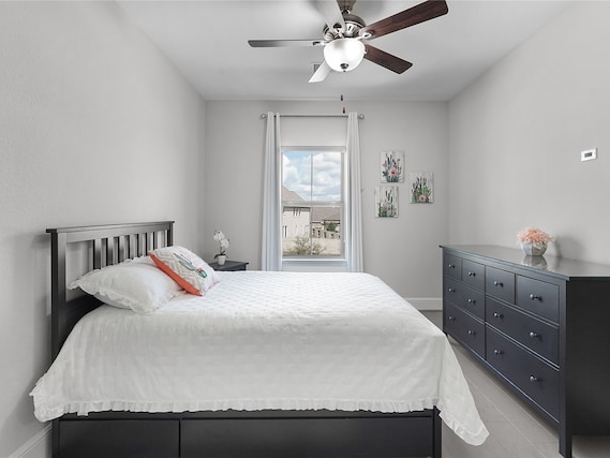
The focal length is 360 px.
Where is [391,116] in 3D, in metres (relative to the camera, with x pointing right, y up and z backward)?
(1.12, 1.44, -4.64)

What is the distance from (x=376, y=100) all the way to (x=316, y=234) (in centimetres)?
188

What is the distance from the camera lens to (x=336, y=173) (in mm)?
4811

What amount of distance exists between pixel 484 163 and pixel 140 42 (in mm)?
3430

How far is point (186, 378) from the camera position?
1.73 m

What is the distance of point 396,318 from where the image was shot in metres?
1.83

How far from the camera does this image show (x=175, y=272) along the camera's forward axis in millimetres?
2295

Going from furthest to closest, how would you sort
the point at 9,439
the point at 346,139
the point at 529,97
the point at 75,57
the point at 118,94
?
the point at 346,139, the point at 529,97, the point at 118,94, the point at 75,57, the point at 9,439

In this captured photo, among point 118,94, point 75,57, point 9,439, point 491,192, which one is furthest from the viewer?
point 491,192

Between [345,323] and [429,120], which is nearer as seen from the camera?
[345,323]

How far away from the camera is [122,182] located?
102 inches

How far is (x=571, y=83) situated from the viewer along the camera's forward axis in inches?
101

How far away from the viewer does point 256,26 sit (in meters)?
2.80

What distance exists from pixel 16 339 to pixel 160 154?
1945mm

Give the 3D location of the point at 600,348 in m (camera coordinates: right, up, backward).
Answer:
(1.54, -0.62, -1.88)

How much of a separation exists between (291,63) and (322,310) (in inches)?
100

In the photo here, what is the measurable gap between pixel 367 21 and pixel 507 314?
2364mm

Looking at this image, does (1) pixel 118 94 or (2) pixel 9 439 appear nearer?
(2) pixel 9 439

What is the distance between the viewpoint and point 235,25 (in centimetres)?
279

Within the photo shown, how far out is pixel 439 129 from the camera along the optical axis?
4664mm

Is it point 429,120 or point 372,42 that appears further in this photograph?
point 429,120

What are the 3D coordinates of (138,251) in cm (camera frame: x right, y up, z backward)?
(-128, -17, -279)

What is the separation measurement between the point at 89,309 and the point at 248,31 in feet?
7.61
